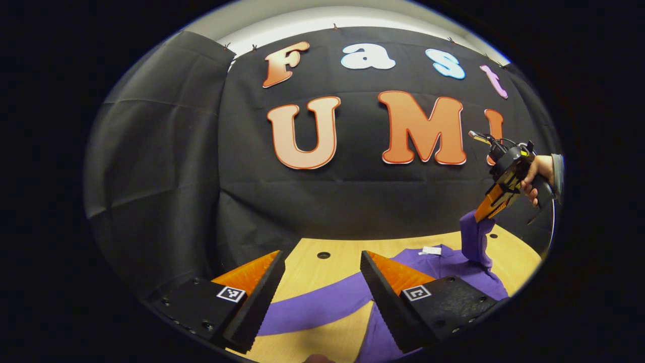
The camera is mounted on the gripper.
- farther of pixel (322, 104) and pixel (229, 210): pixel (229, 210)
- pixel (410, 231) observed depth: 68.4 centimetres
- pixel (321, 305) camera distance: 32.9 centimetres
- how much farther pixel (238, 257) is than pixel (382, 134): 19.6 centimetres
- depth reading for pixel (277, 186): 73.3 centimetres
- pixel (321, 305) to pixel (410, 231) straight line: 57.6 centimetres
